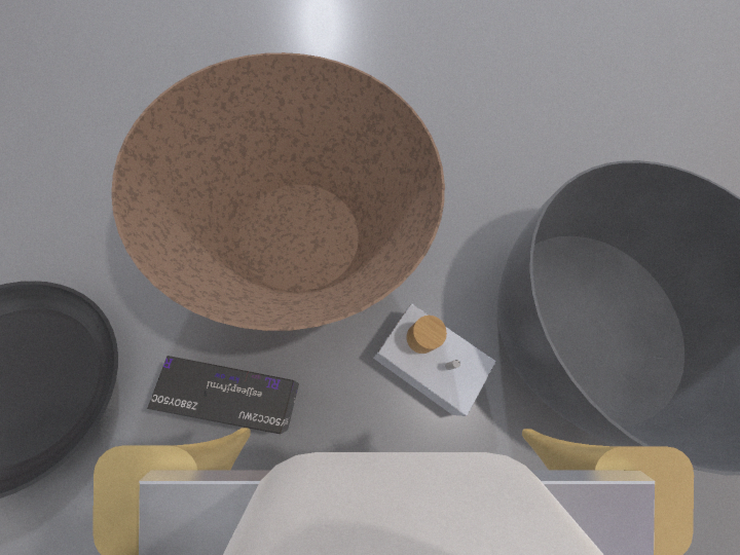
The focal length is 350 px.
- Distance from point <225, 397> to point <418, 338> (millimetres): 127 mm
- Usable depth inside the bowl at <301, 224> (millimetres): 90 mm
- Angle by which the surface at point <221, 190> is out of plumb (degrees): 32 deg
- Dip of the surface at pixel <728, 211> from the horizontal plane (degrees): 88 deg
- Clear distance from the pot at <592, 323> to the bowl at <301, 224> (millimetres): 60 mm
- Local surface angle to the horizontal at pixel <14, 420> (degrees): 0 deg
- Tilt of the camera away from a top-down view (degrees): 20 deg
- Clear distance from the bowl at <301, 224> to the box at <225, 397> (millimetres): 38 mm
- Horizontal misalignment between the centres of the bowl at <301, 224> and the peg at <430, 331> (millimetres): 133 mm
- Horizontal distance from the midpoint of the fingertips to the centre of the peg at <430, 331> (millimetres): 69 mm
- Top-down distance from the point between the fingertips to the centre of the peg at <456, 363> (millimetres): 69 mm
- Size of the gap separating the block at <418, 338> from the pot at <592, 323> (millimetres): 14 mm
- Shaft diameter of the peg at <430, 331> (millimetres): 23 mm
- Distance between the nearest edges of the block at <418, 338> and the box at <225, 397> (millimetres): 59 mm
